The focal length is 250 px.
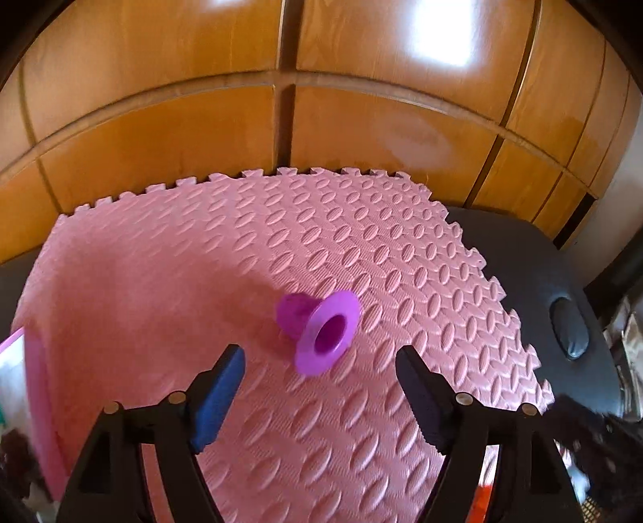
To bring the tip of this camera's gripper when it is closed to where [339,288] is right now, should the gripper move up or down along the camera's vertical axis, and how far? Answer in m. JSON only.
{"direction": "up", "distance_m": 0.029}

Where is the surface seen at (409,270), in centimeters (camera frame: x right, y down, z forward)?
(8.5, -1.0, 22.4)

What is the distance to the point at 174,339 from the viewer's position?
0.504ft

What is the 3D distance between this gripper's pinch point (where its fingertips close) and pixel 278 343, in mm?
46

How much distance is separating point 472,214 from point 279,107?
0.346 m

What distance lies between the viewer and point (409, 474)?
118mm

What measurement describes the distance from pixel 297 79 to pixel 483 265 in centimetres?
31.2

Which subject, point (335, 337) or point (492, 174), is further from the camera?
point (492, 174)

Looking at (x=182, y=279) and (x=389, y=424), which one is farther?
(x=182, y=279)

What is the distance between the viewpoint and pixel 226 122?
0.776ft

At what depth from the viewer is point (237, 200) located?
254mm

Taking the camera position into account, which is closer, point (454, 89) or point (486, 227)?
point (454, 89)

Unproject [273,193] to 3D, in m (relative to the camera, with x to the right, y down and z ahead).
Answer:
(-0.054, -0.101, 0.268)

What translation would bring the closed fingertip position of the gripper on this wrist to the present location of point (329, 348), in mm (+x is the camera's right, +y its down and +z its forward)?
(6, 7, 22)

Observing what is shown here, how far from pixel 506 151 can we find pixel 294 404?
0.546 meters

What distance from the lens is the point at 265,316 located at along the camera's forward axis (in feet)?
0.580

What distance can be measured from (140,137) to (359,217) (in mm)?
293

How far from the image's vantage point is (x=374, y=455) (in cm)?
12.6

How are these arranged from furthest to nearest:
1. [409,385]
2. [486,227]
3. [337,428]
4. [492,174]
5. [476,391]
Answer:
[492,174] > [486,227] > [476,391] > [337,428] > [409,385]

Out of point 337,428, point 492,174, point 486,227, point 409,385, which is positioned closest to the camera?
point 409,385

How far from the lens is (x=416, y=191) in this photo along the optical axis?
32.3 centimetres

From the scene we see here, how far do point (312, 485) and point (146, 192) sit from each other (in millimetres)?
360

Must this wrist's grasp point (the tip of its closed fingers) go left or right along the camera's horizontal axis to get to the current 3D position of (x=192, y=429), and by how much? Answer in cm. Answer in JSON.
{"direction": "left", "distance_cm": 4.0}

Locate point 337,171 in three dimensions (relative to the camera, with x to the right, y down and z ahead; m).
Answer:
(0.026, -0.158, 0.334)

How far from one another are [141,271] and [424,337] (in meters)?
0.251

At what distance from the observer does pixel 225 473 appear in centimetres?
10.7

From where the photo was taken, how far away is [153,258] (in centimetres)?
19.3
